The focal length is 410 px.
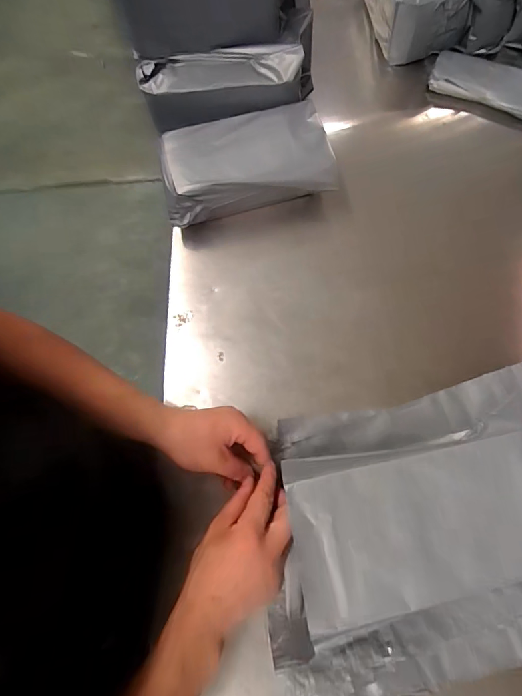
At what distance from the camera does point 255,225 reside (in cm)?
68.0

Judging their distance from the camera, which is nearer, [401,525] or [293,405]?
[401,525]

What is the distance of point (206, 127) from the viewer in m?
0.601

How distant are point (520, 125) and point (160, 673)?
38.09 inches

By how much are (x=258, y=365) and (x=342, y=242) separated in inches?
9.63

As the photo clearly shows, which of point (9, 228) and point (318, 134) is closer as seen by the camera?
point (318, 134)

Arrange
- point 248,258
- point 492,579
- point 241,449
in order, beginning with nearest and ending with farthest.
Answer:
point 492,579
point 241,449
point 248,258

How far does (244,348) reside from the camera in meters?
0.601

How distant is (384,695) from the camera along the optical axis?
483 millimetres

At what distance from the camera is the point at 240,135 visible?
1.936ft

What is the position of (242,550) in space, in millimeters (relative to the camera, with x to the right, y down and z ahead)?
(-13, 177, 429)

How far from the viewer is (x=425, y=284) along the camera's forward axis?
2.113ft

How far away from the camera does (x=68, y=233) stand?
65.71 inches

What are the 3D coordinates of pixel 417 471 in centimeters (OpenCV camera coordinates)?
(16.8, 12.0, 45.1)

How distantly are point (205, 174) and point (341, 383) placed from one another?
365 millimetres

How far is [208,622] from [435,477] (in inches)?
9.84

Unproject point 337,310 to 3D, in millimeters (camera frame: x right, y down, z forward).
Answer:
(121, -67, 622)

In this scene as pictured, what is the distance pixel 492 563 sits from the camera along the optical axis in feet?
1.394

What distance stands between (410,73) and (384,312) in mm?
575

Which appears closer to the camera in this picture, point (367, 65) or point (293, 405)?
point (293, 405)

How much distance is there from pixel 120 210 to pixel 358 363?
1436 mm

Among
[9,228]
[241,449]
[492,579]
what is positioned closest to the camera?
[492,579]

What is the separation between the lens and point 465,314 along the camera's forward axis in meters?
0.645
